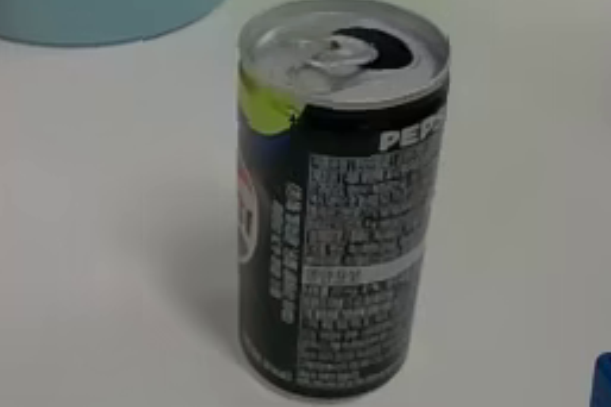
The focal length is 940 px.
<question>real length of the can at 338,155?
1. 23.4 cm
2. 11.0 cm</question>
<answer>2</answer>
<question>For this image, determine the depth of the can at 338,155.
1. 6.1 cm
2. 41.4 cm
3. 21.8 cm
4. 11.5 cm</question>
<answer>3</answer>
<question>how wide would u say the can at 338,155 is
1. 16.4 cm
2. 29.7 cm
3. 5.0 cm
4. 9.0 cm</question>
<answer>3</answer>
